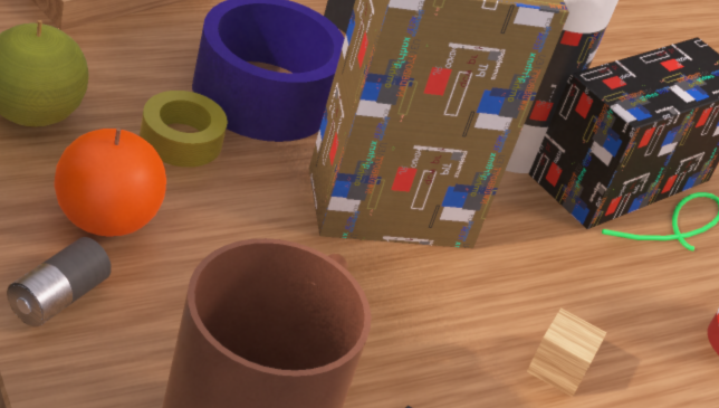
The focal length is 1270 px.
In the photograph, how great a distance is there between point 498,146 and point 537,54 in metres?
0.066

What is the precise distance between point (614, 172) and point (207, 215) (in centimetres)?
25.3

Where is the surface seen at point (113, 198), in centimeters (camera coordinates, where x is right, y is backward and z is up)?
(-13.1, -67.9, 0.3)

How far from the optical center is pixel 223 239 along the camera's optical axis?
28.97 inches

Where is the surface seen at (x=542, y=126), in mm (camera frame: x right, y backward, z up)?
(119, -826, 50)

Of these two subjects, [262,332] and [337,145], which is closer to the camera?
[262,332]

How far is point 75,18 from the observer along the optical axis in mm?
849

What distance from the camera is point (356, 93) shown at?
699 millimetres

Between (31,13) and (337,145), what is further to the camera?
(31,13)

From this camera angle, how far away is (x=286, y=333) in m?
0.621

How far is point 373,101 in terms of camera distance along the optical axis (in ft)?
2.272

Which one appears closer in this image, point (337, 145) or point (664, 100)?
point (337, 145)

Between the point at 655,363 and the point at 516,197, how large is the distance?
0.487 feet

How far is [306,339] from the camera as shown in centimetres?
61.7

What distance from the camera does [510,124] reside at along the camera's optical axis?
71.7 centimetres

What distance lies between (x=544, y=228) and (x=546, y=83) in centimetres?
9.3

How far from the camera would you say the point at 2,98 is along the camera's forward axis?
73.7 cm

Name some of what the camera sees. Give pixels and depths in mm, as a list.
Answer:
- block [566, 352]: 694 mm
- box [641, 130]: 774 mm
